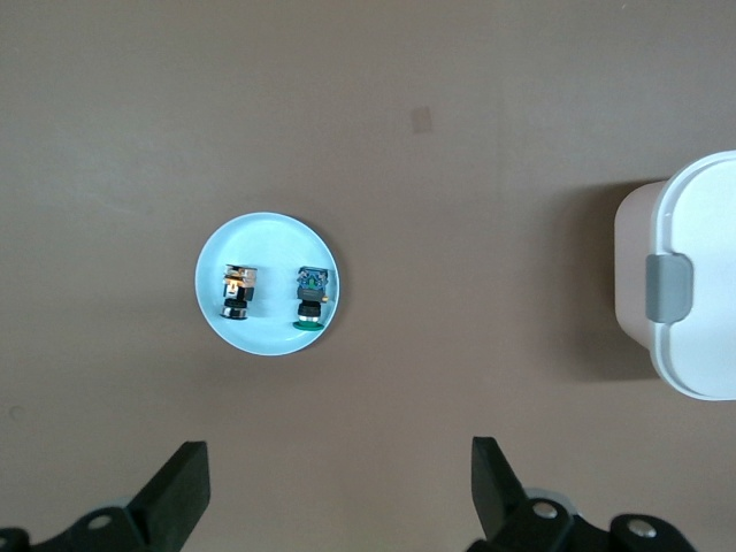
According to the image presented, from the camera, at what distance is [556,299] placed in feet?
1.86

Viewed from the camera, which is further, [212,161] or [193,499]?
[212,161]

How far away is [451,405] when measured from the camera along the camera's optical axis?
59.4cm

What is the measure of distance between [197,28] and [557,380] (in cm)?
63.2

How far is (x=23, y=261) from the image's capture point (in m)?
0.59

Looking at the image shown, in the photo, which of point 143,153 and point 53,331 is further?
point 53,331

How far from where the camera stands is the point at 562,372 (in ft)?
1.90

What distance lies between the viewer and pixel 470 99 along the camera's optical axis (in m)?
0.53

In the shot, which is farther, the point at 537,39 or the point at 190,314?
the point at 190,314

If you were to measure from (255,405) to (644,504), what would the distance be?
54.6 centimetres

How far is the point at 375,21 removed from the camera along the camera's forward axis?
0.53 m

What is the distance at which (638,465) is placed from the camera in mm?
593

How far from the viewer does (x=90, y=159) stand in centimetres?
56.7

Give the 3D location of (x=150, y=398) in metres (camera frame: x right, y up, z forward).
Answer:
(-0.307, -0.163, 0.614)

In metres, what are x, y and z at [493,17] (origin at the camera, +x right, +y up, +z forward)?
(0.144, 0.309, 0.519)

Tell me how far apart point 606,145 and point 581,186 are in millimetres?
56

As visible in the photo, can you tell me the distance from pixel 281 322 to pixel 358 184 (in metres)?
0.20

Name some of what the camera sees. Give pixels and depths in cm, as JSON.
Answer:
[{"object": "orange switch", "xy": [238, 293], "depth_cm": 54.7}]
